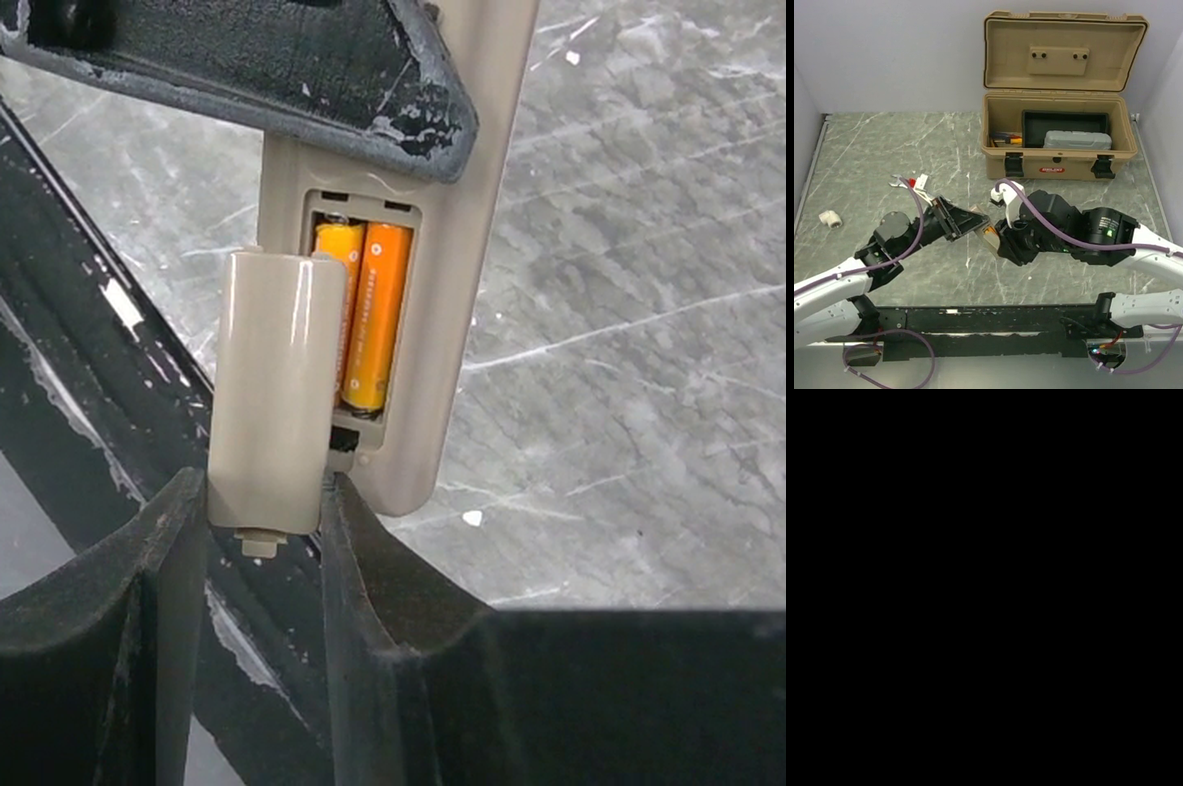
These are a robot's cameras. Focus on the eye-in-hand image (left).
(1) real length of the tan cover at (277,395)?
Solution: My estimate is 6.3 cm.
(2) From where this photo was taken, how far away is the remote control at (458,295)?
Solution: It's roughly 14.6 cm from the lens.
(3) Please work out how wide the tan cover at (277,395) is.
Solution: About 2.4 cm, judging by the image.
